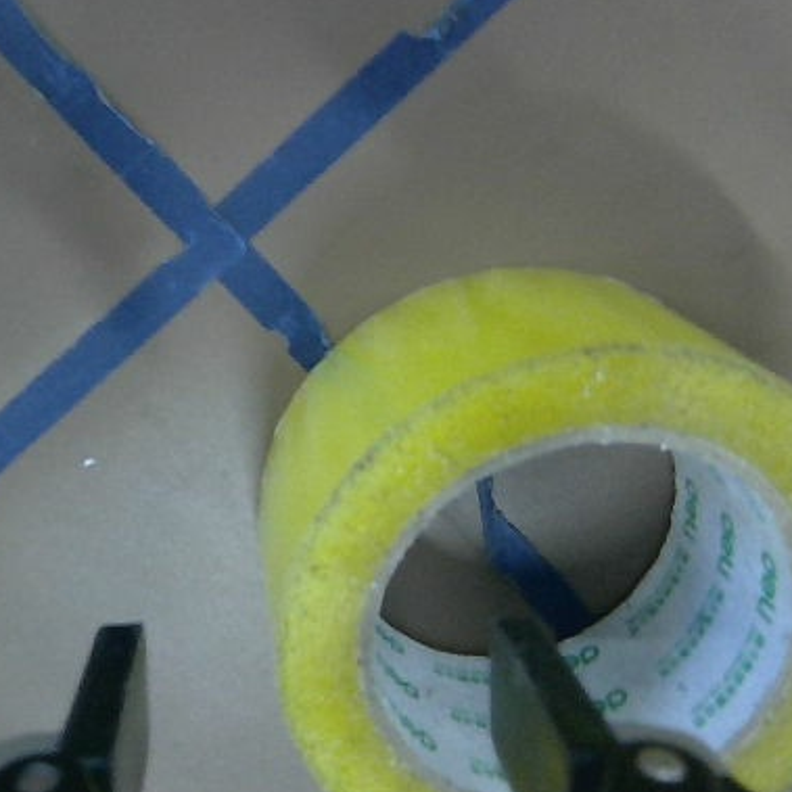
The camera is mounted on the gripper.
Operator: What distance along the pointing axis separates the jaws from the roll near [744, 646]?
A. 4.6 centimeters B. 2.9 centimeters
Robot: B
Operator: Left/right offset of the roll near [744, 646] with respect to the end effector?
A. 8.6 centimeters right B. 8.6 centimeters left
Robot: A
